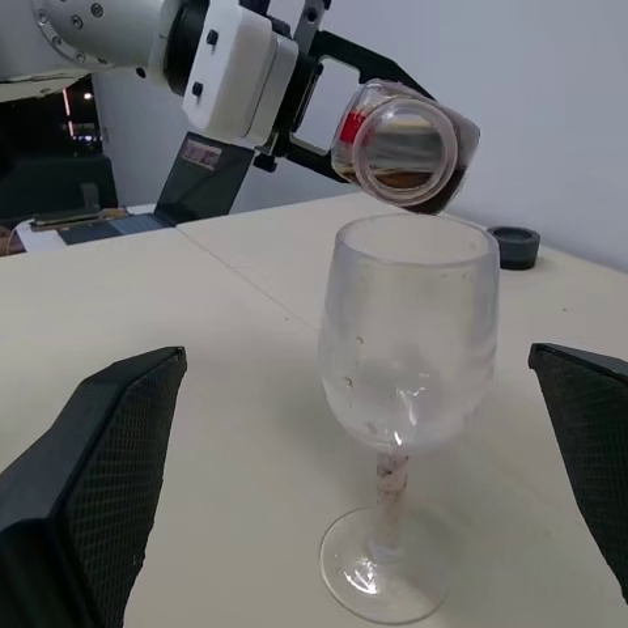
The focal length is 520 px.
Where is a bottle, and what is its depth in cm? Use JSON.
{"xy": [402, 147], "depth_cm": 20.3}
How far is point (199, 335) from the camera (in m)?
0.479
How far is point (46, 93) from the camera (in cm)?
26.9
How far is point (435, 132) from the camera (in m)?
0.200
